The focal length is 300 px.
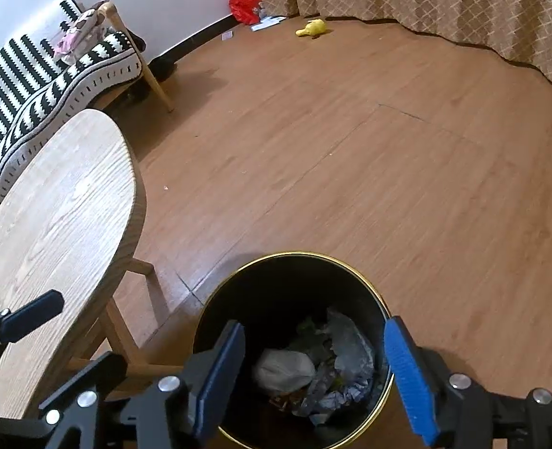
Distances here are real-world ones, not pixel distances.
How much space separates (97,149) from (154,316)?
0.515 meters

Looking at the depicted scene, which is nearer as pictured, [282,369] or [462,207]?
[282,369]

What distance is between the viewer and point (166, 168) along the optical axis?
1.036m

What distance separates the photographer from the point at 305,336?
0.495m

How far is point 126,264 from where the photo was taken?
0.673ft

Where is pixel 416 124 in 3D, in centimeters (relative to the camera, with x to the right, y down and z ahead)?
(41.7, -31.7, 79.3)

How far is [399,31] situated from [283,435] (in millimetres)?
1713

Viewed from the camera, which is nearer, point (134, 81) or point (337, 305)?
point (337, 305)

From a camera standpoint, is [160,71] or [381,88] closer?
[381,88]

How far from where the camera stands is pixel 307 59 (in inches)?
47.65

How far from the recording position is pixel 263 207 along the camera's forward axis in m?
0.776

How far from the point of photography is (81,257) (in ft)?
0.684

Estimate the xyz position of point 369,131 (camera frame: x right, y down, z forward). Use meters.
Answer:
(0.271, -0.284, 0.826)

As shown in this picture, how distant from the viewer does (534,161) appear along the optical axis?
596mm

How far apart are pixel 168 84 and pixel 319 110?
111.0cm

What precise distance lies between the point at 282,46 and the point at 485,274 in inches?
56.95

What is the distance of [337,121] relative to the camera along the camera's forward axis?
892 mm
